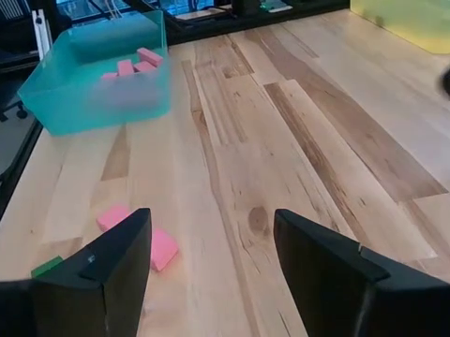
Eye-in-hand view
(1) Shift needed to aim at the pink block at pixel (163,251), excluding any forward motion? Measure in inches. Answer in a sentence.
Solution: Move 1 inch to the left and 3 inches down.
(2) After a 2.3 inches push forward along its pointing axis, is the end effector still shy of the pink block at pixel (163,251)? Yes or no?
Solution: yes
